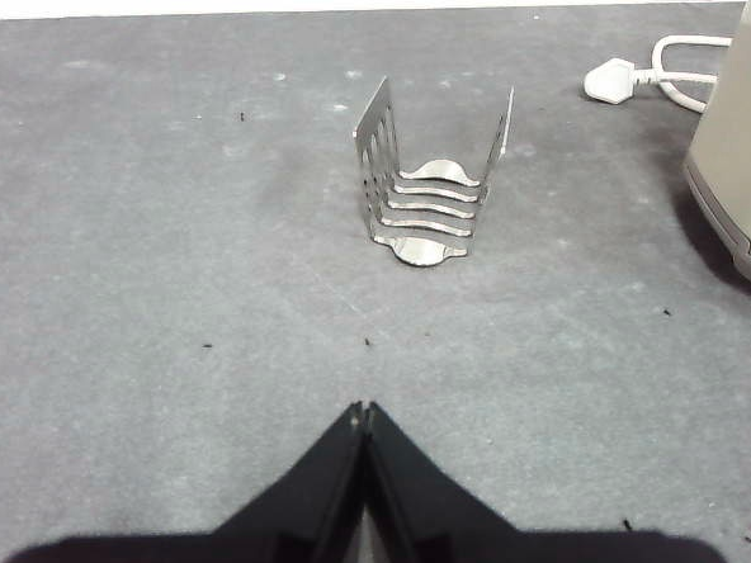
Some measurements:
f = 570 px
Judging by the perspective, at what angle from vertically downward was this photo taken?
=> About 50 degrees.
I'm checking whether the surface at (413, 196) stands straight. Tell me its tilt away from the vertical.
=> About 88 degrees.
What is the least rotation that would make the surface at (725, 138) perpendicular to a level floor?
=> About 1 degree.
